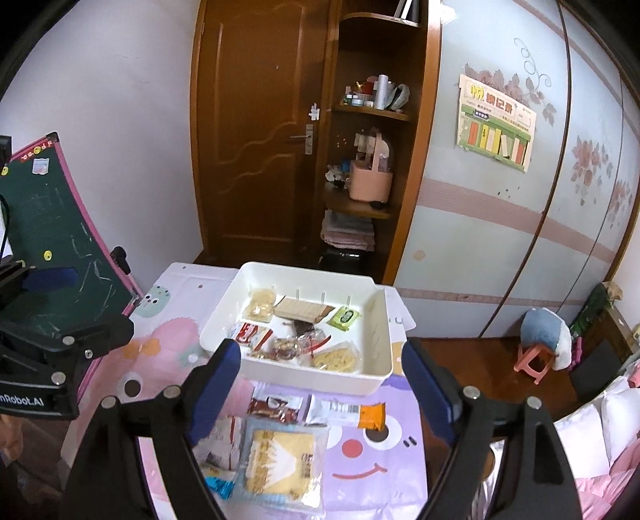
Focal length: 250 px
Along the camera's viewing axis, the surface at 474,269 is one hundred three centimetres out.
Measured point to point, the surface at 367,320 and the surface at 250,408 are thirty-one centimetres apart.
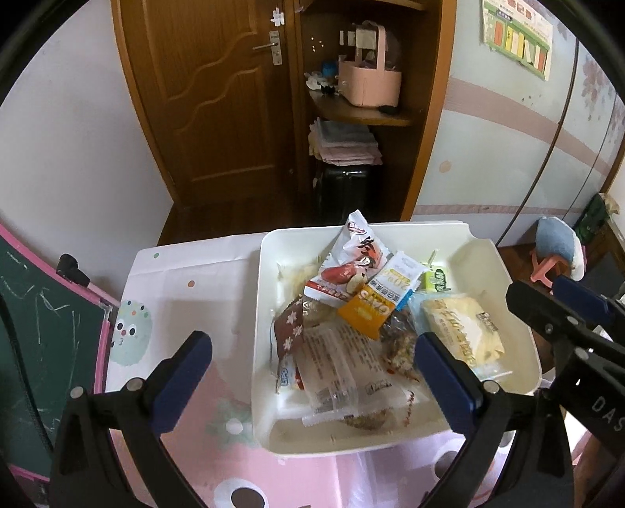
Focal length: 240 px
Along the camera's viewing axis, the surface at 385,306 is twenty-five centimetres out.
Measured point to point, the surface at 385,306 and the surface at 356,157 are eighty-four centimetres apart.
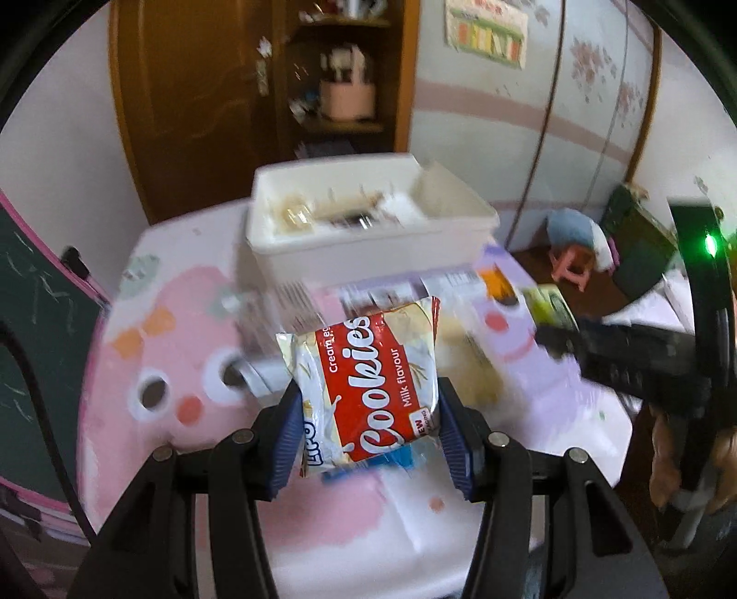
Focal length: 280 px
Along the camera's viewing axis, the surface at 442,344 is twenty-seven centimetres out.
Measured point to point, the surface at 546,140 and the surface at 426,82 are seventy-four centimetres apart.
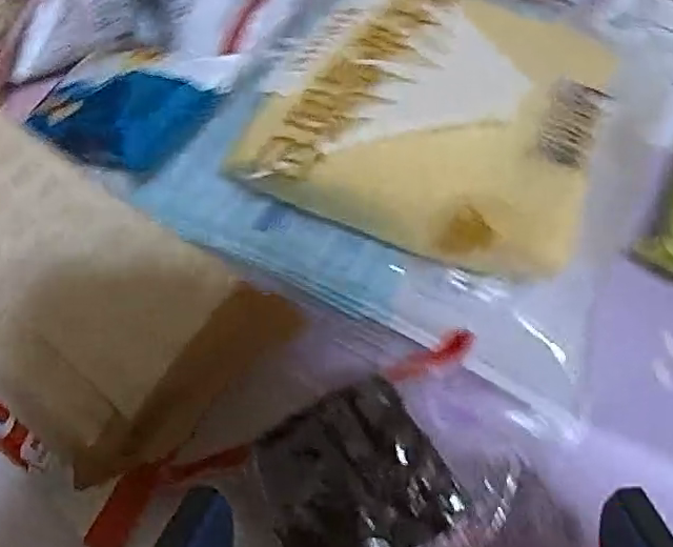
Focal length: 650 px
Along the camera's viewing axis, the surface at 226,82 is eighteen centimetres out.
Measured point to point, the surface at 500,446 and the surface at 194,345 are seven centimetres apart.
